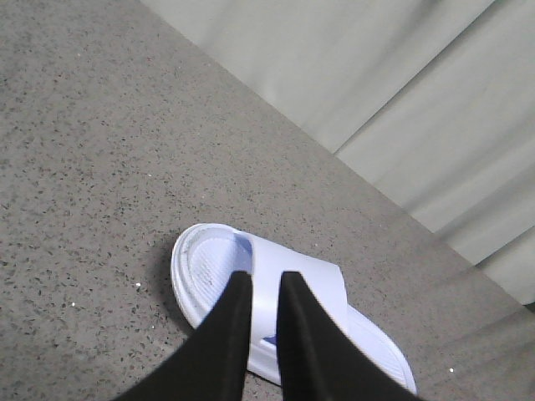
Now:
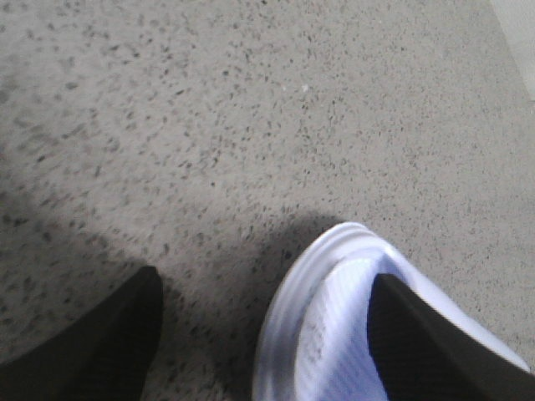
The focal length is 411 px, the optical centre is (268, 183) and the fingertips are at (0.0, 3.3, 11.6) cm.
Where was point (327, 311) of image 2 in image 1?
[207, 262]
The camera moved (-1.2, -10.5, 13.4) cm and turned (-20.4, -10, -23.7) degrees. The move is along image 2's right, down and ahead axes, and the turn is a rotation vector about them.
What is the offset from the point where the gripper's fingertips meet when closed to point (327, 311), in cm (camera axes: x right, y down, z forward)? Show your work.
Match in image 1: (207, 262)
Lens distortion: small
Without the rotation = (207, 262) rotated by (20.4, 10, 23.7) degrees = (282, 102)
Shift in y = 102 − 311 = -209 px
Pixels from centre = 102 − 183 = -81 px
Depth = (focal length × move down − pixels from centre × move ahead) / shift = (411 × (-10.5) − (-81) × 13.4) / (-209) = (-4315.5 − (-1085.4)) / (-209) = -3230.1 / (-209) = 15.5 cm
Right of the camera = (x − centre x) × depth / focal length = (327 − 268) × 15.5 / 411 = 2.2 cm
Down from the camera = (y − centre y) × depth / focal length = (311 − 183) × 15.5 / 411 = 4.8 cm
Offset = (right, down, depth) − fingertips = (2.2, 4.8, 15.5) − (0.0, 3.3, 11.6) = (2.2, 1.5, 3.9) cm
Would closing now pinch that exact spot? no
